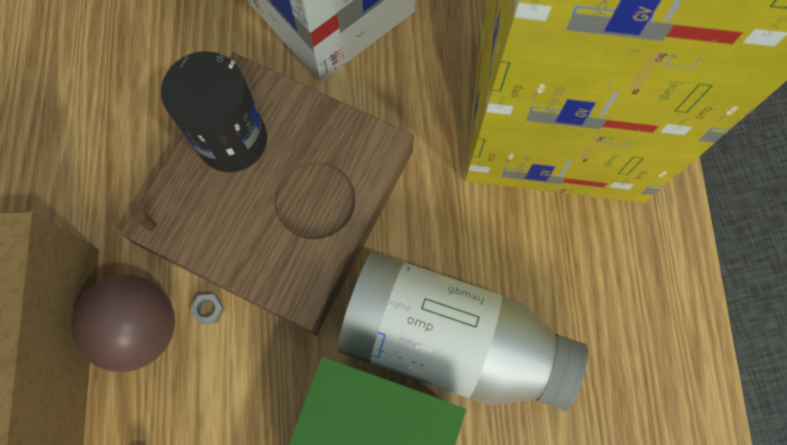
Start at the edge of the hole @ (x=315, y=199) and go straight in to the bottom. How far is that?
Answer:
0.5 cm
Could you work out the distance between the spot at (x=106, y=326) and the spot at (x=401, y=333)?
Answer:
12.2 cm
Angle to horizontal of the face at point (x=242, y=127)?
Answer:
90 degrees
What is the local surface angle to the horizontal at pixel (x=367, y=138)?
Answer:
0 degrees
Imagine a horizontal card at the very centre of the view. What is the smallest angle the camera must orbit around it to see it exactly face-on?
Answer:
16 degrees
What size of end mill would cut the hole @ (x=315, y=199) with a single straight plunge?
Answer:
3.8 cm
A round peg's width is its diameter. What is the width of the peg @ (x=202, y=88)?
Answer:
3.4 cm
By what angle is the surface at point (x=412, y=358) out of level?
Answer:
46 degrees
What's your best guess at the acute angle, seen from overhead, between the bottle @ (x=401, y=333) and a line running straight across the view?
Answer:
19 degrees
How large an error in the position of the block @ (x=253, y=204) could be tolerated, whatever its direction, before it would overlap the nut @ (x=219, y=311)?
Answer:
0.4 cm
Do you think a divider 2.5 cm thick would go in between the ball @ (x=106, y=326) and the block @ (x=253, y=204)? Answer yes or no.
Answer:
no
